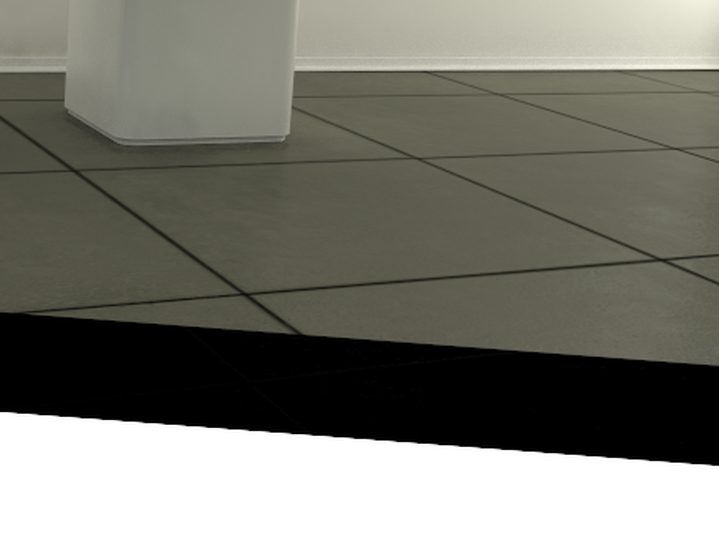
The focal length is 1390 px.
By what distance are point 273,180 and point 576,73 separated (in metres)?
1.68

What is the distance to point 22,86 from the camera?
2781mm

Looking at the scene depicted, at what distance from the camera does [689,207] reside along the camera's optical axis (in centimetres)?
222

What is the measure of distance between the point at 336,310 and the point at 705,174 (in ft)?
3.71

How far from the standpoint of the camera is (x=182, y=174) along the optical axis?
2144 mm

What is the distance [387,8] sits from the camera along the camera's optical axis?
3376 mm

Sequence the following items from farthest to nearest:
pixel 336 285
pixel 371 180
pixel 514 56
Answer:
pixel 514 56, pixel 371 180, pixel 336 285

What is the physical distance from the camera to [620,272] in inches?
71.9

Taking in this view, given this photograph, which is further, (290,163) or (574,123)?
(574,123)

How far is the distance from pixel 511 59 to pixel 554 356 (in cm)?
191

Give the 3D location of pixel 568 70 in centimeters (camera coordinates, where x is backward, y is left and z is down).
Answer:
(-368, -55, -52)

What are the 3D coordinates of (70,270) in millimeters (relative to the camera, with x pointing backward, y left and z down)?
(-1625, 336, 2)

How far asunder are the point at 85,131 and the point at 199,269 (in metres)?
0.81

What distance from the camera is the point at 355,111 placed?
2.81 metres

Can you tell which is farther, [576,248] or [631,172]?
[631,172]

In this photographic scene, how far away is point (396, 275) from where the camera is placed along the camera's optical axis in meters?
1.72

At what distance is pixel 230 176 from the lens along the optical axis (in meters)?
2.16

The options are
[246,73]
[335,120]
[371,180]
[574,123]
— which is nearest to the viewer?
[371,180]

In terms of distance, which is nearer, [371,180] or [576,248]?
[576,248]

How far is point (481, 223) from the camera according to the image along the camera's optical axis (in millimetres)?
2009

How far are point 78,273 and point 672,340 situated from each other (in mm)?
672

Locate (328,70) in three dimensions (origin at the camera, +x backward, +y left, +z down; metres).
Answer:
(-3.31, 0.07, -0.47)

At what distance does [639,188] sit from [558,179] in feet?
0.43
